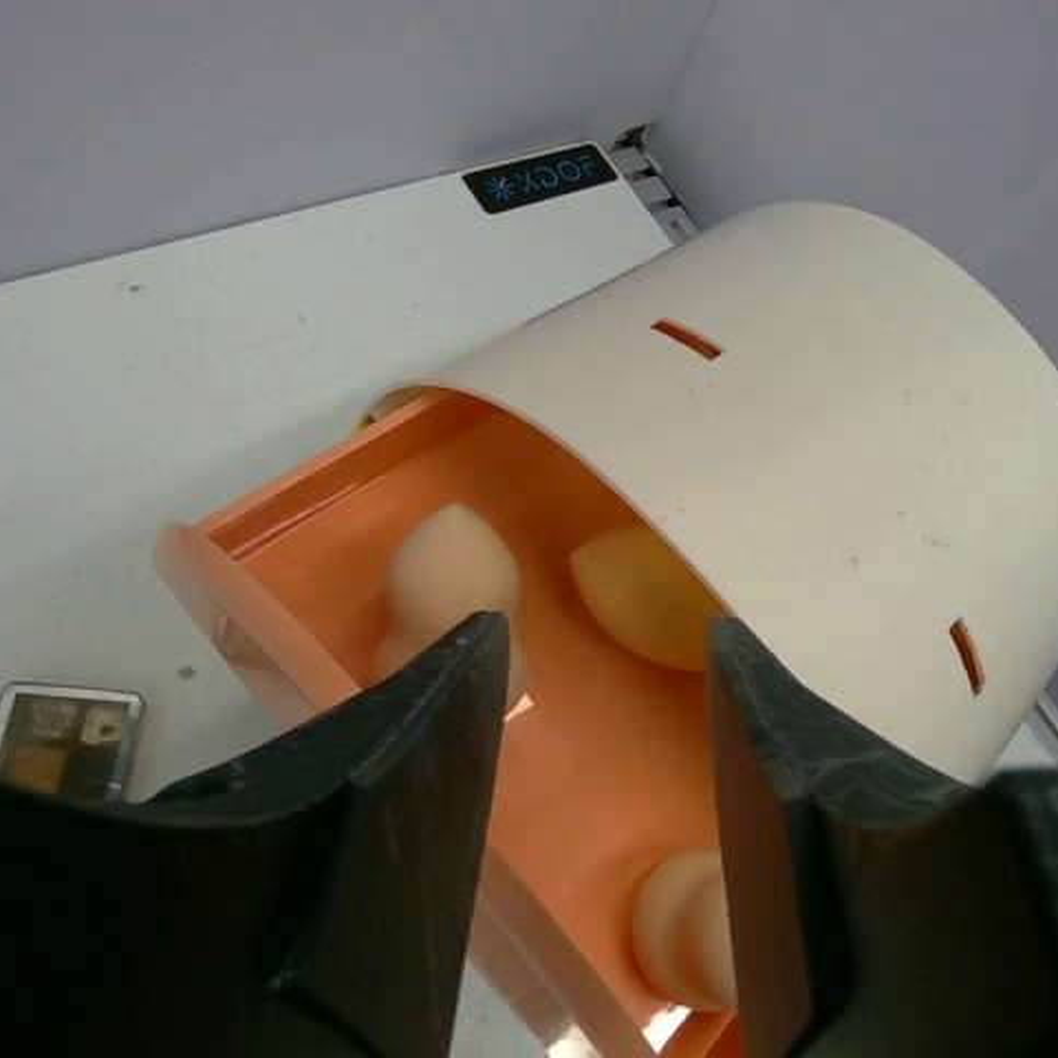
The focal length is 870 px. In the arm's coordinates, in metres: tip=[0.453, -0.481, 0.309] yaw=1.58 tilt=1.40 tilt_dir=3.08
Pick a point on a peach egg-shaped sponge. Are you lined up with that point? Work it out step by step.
Peach egg-shaped sponge: at (642, 594)
Spot straight below the gripper: (383, 860)
Offset right in the image: about 0.034 m
Offset up in the image: about 0.043 m
Image right, in the arm's axes = (cos(yaw), sin(yaw)) = (cos(1.58), sin(1.58)) = (-0.009, 1.000)
Image up, in the arm's axes = (-sin(yaw), cos(yaw)) = (-1.000, -0.009)
Move = offset right * image right + offset up * image up = 0.034 * (-0.009, 1.000) + 0.043 * (-1.000, -0.009) = (-0.043, 0.034) m
Goal = tip + move = (0.453, -0.481) + (-0.043, 0.034) = (0.410, -0.447) m
Distance to move = sqrt((-0.043)^2 + 0.034^2) = 0.055 m
Lined up (within 0.02 m)? 0.055 >= 0.02, so no
